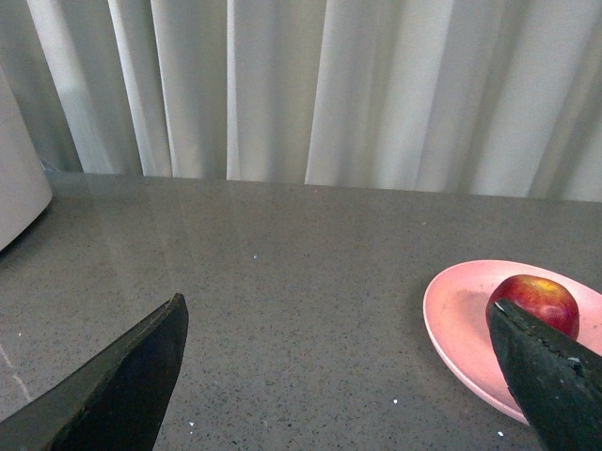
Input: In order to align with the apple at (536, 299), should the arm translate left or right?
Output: I'm going with right.
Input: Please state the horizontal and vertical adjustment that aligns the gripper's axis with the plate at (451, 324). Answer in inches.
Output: Move 6.3 inches right and 9.0 inches down.
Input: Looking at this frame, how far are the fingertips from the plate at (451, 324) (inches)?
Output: Approximately 14.3 inches.
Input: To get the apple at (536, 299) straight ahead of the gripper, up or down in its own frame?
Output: Move the gripper down.
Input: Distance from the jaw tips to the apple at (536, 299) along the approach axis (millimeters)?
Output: 193 millimeters along the approach axis.
